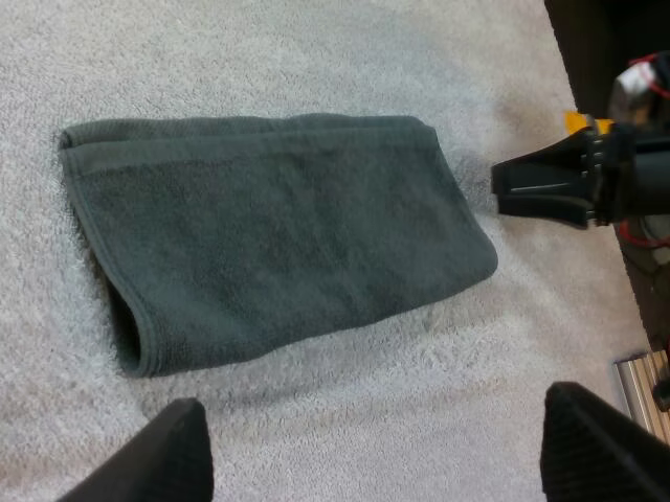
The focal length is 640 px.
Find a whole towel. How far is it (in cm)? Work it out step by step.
Pixel: (273, 231)
Endpoints: (262, 119), (302, 339)
Size in pixels = sqrt((302 - 262)**2 + (339 - 119)**2) = 224 px
Physical size ~ 14.0 cm
Distance = focal length * physical size / size in pixels = 640 * 14.0 / 224 = 40.0 cm
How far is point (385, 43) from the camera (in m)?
0.498
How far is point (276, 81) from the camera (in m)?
0.415
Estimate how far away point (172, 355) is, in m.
0.313
